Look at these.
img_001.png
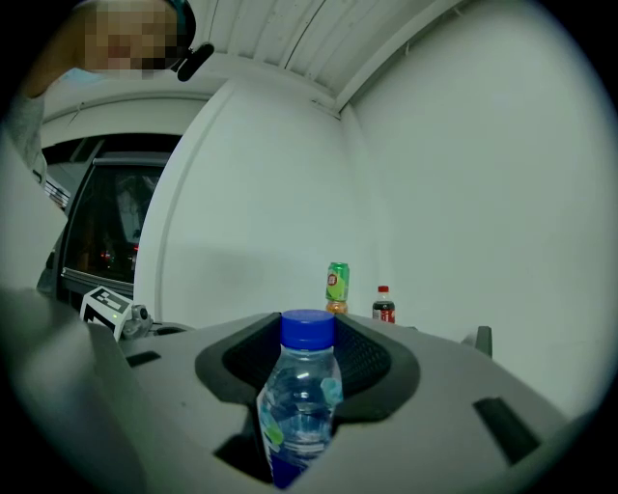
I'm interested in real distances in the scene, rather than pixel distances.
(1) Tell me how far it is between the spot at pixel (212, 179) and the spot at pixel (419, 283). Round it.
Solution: The segment joining the spot at pixel (212, 179) and the spot at pixel (419, 283) has a length of 40 inches.
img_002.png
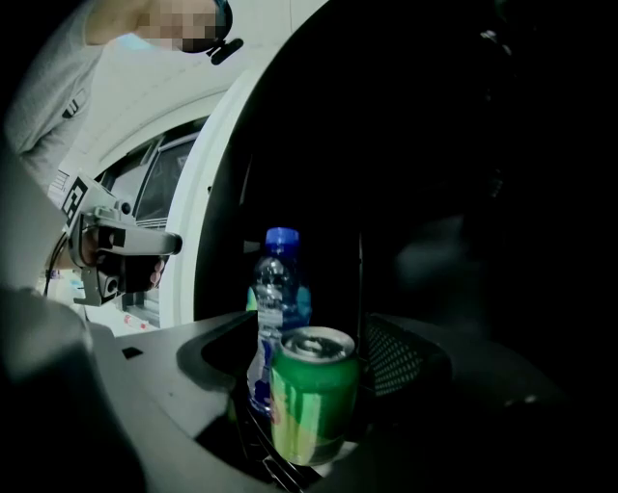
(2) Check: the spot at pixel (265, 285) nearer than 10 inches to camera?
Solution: yep
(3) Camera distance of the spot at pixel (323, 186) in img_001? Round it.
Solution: Relative to the camera, the spot at pixel (323, 186) in img_001 sits at a depth of 32 inches.
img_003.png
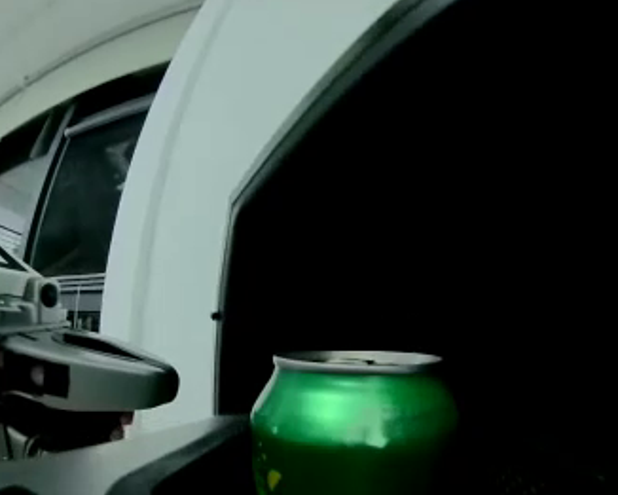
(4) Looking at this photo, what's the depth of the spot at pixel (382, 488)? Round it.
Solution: The distance from the camera to the spot at pixel (382, 488) is 3 inches.
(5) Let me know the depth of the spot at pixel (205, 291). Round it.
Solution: The camera sees the spot at pixel (205, 291) at a depth of 22 inches.
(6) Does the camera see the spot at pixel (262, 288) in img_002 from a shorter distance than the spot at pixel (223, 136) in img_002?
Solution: yep
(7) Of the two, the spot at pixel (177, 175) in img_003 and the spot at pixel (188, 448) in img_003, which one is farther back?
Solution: Of the spot at pixel (177, 175) in img_003 and the spot at pixel (188, 448) in img_003, the one sitting further away is the spot at pixel (177, 175) in img_003.
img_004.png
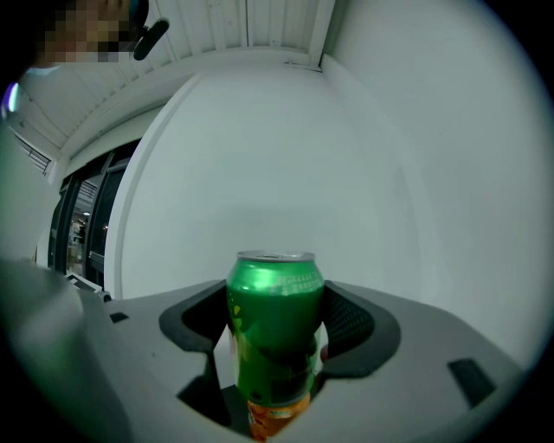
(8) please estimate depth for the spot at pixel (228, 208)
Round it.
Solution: The distance from the camera to the spot at pixel (228, 208) comes out to 14 inches.
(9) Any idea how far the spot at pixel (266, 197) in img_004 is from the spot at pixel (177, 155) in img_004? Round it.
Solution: The distance of the spot at pixel (266, 197) in img_004 from the spot at pixel (177, 155) in img_004 is about 16 inches.
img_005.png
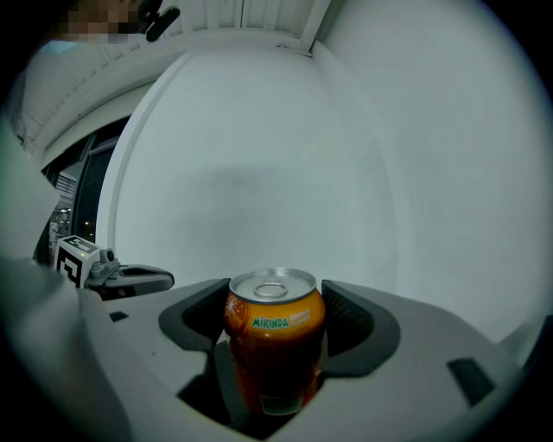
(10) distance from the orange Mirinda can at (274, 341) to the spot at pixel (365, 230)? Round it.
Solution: A string stretched from the orange Mirinda can at (274, 341) to the spot at pixel (365, 230) would measure 19 inches.
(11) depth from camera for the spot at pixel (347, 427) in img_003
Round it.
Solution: The spot at pixel (347, 427) in img_003 lies at roughly 3 inches from the camera.
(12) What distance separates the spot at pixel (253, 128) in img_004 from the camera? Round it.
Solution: In camera coordinates, the spot at pixel (253, 128) in img_004 has a depth of 18 inches.
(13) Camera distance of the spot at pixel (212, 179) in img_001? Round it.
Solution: The distance between the lens and the spot at pixel (212, 179) in img_001 is 21 inches.
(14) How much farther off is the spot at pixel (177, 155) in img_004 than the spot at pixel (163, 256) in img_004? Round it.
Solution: Relative to the spot at pixel (163, 256) in img_004, the spot at pixel (177, 155) in img_004 is further back by 4 inches.
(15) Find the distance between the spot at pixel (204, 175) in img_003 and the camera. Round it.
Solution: The estimated depth of the spot at pixel (204, 175) in img_003 from the camera is 25 inches.
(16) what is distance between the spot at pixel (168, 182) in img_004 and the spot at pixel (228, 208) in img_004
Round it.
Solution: The straight-line distance between the spot at pixel (168, 182) in img_004 and the spot at pixel (228, 208) in img_004 is 10 inches.
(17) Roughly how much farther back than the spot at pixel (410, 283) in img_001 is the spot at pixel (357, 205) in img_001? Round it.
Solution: From the camera, the spot at pixel (357, 205) in img_001 is more distant than the spot at pixel (410, 283) in img_001 by 11 inches.
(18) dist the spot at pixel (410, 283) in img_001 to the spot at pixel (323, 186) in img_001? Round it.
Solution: The distance of the spot at pixel (410, 283) in img_001 from the spot at pixel (323, 186) in img_001 is about 27 inches.
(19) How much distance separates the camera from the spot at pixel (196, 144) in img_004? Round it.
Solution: The scene depth at the spot at pixel (196, 144) in img_004 is 16 inches.
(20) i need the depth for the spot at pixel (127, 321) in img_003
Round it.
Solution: The distance between the lens and the spot at pixel (127, 321) in img_003 is 22 inches.
